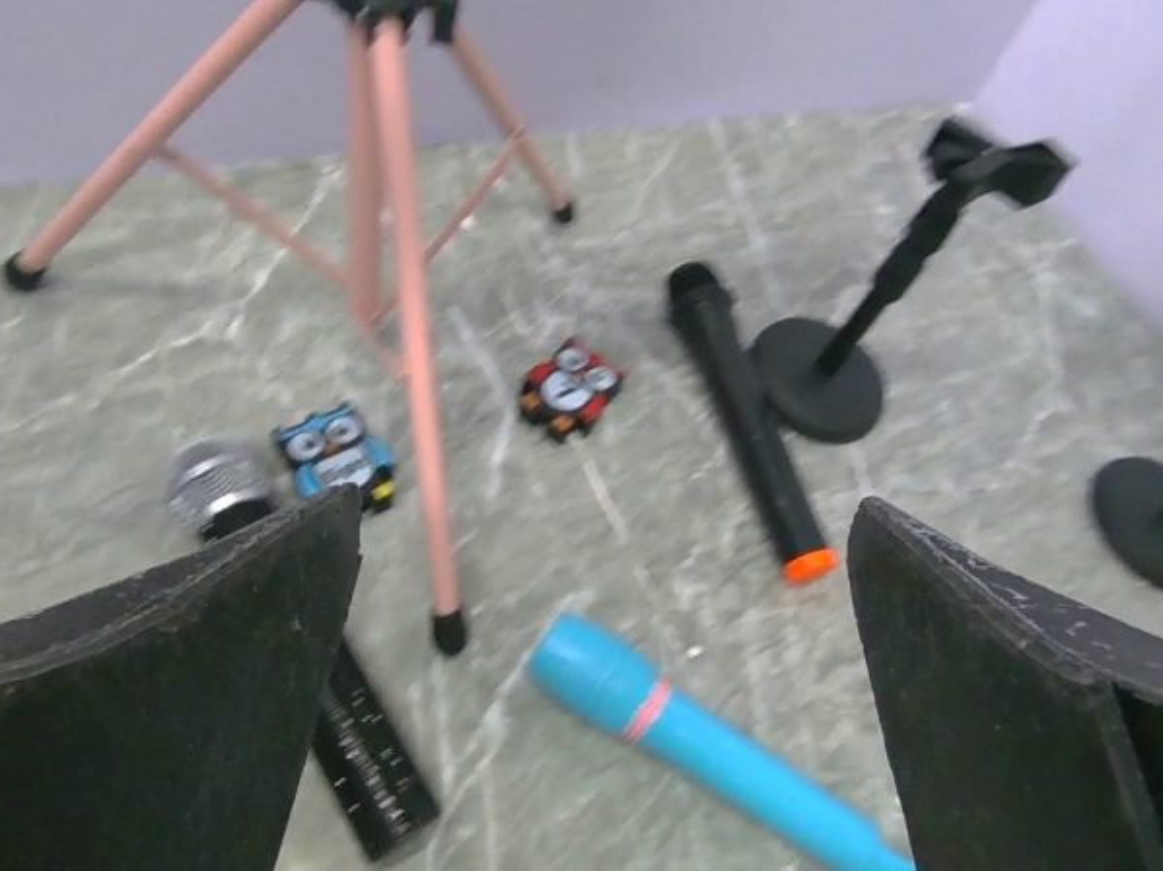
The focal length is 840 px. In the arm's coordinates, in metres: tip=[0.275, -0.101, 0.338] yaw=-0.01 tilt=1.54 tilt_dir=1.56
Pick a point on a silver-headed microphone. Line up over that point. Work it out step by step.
Silver-headed microphone: at (222, 481)
Going straight down, the gripper lands at: (446, 846)
Error right in the picture ≈ -0.141 m
Error up in the picture ≈ 0.153 m
Picture right, in the arm's axes = (cos(yaw), sin(yaw)) = (cos(-0.01), sin(-0.01)) = (1.000, -0.010)
Picture up, in the arm's axes = (-sin(yaw), cos(yaw)) = (0.010, 1.000)
Move = error right · picture right + error up · picture up = -0.141 · (1.000, -0.010) + 0.153 · (0.010, 1.000) = (-0.139, 0.154) m
New position = tip + move = (0.275, -0.101) + (-0.139, 0.154) = (0.136, 0.053) m
Length of the move = √((-0.139)² + 0.154²) = 0.207 m
Already lined up (within 0.02 m)? 0.207 ≥ 0.02, so no
